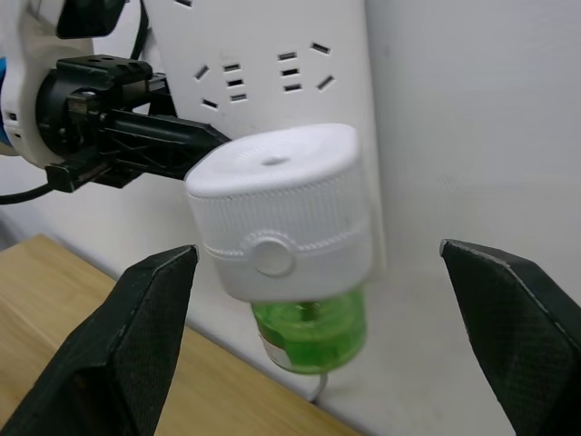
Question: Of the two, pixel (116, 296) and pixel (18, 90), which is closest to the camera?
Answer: Pixel (116, 296)

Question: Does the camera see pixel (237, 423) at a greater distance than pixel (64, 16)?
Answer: Yes

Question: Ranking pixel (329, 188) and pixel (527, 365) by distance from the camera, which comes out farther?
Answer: Pixel (329, 188)

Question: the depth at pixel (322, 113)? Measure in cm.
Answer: 15.7 centimeters

